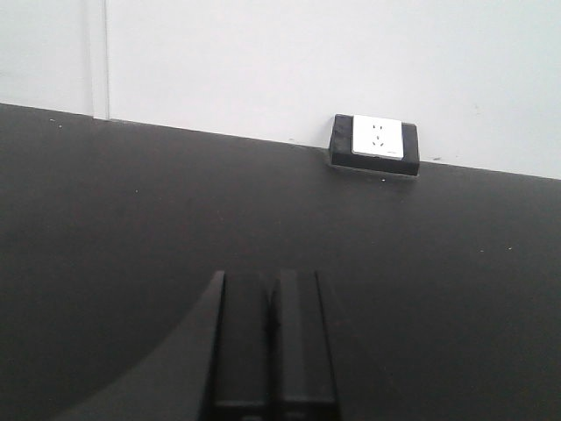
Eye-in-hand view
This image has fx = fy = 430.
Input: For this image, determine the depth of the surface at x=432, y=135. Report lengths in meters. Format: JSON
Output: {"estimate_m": 0.81}
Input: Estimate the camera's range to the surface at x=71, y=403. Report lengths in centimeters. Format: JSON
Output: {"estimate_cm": 28}
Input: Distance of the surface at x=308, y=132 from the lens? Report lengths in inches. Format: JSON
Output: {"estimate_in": 32}
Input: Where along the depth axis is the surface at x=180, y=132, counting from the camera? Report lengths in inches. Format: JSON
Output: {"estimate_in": 32}
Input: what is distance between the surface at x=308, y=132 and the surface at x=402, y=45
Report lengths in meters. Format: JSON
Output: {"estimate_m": 0.22}
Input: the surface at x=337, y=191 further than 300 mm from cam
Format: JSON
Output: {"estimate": true}
